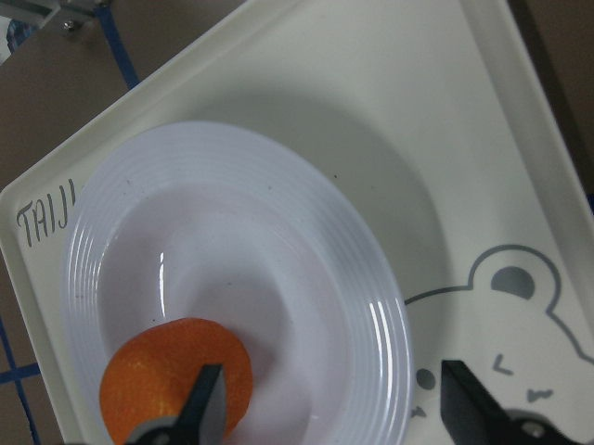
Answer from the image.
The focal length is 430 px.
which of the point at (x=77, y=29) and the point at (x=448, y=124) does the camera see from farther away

the point at (x=77, y=29)

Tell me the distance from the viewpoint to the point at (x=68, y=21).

28.2 cm

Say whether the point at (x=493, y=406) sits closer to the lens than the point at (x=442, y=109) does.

yes

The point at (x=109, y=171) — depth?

24.5 cm

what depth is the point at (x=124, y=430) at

21.2 cm

